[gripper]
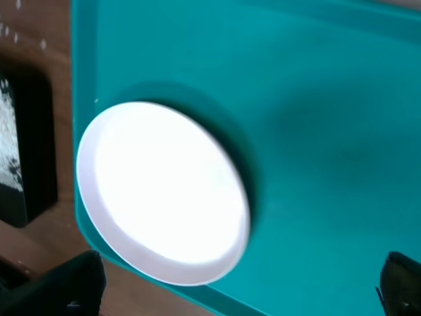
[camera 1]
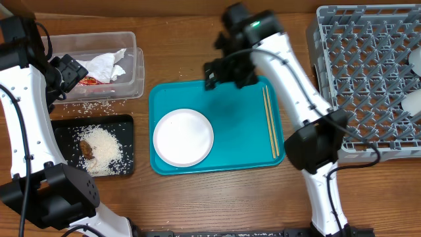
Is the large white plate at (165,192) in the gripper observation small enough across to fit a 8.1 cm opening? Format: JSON {"answer": false}
